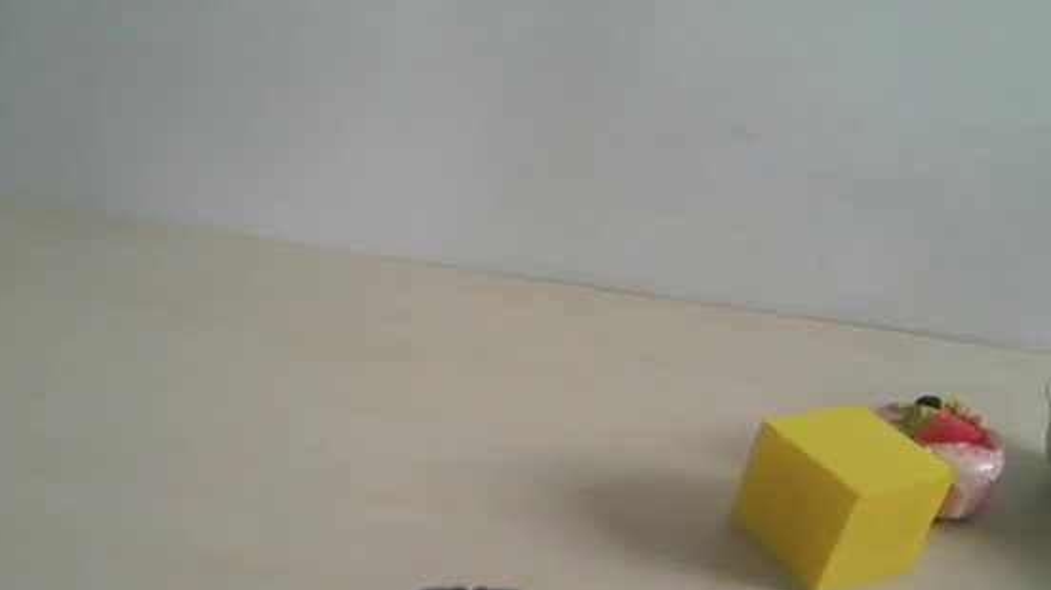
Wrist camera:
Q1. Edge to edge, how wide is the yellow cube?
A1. About 89 mm.

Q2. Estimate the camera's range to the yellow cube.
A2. About 392 mm.

